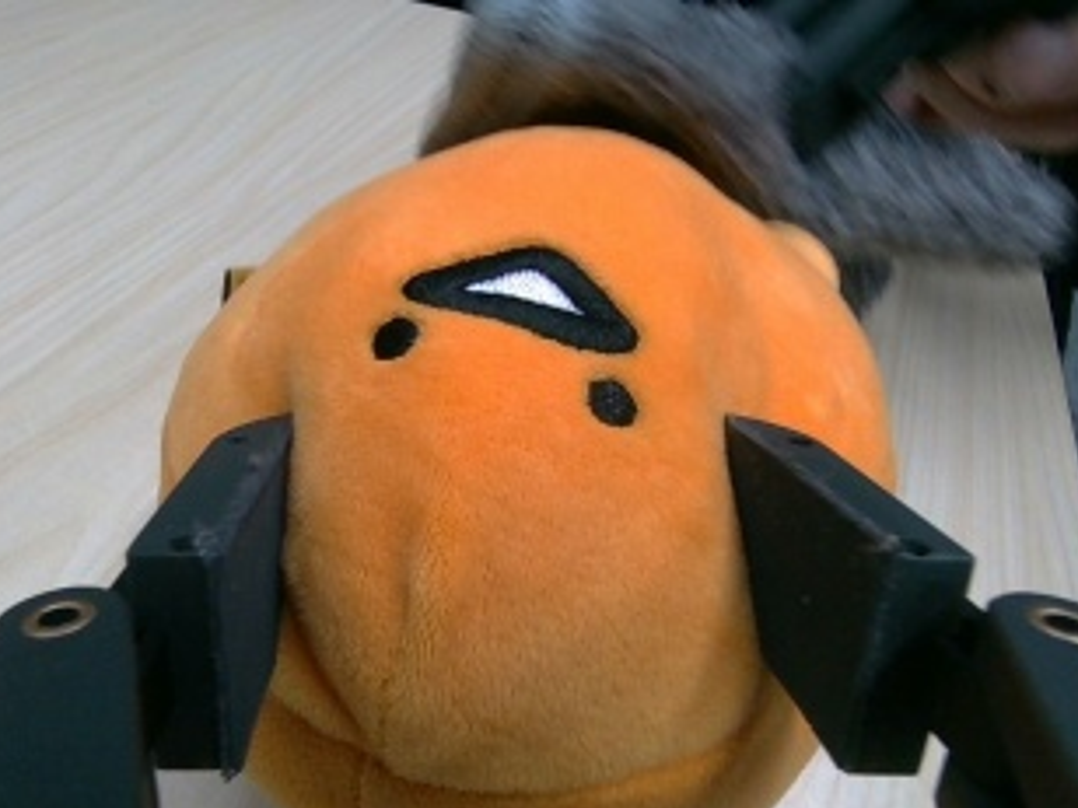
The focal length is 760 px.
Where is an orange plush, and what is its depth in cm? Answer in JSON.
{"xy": [509, 330], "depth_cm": 8.6}
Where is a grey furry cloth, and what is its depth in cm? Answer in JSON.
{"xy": [666, 71], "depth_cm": 14.5}
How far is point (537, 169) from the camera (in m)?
0.098
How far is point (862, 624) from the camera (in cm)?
6.8
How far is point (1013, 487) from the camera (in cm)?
21.3
